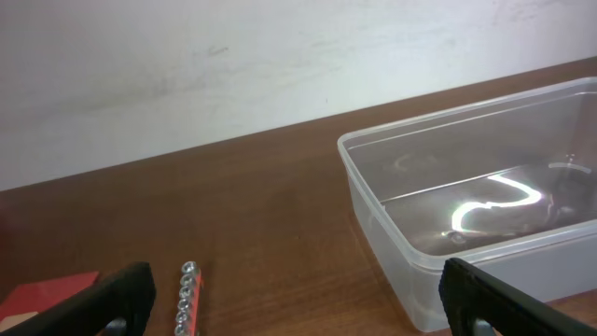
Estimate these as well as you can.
> How much approach distance remains between the fingertips and the container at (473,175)?
Roughly 26.3 cm ahead of the tips.
> is the gripper right of the container
No.
